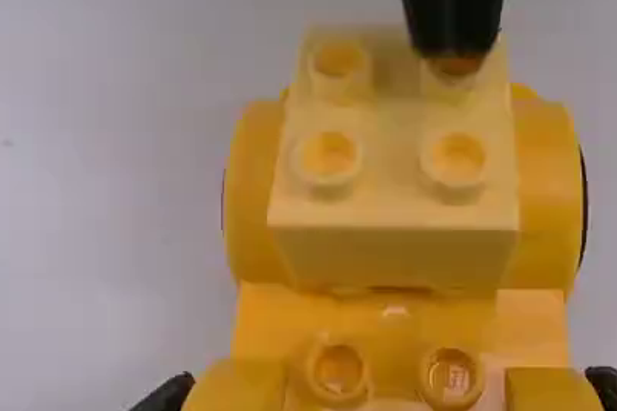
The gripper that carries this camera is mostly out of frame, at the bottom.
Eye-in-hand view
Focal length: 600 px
What move do the gripper fingers need, in their own frame, to reach the pale yellow block? Use m.
Answer:
left by 0.000 / up by 0.036 / forward by 0.001
